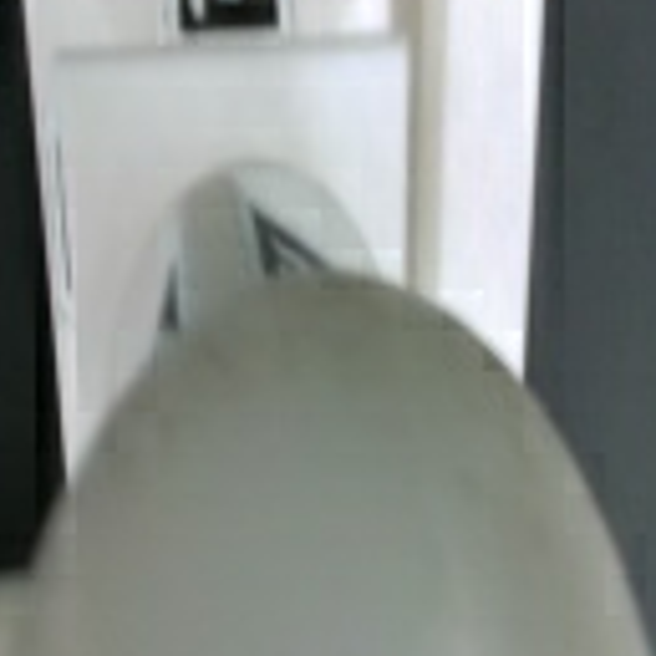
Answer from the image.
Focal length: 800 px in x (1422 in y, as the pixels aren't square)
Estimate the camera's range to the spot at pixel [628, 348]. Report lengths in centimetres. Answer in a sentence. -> The range from the camera to the spot at pixel [628, 348] is 21.9 cm.
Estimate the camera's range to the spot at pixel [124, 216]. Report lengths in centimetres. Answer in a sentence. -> The range from the camera to the spot at pixel [124, 216] is 13.1 cm.
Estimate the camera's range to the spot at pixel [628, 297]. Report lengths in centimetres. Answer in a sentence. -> The range from the camera to the spot at pixel [628, 297] is 21.6 cm.
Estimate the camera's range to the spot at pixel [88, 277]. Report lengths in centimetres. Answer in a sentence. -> The range from the camera to the spot at pixel [88, 277] is 13.2 cm.
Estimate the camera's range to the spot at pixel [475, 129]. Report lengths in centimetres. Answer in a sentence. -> The range from the camera to the spot at pixel [475, 129] is 17.0 cm.
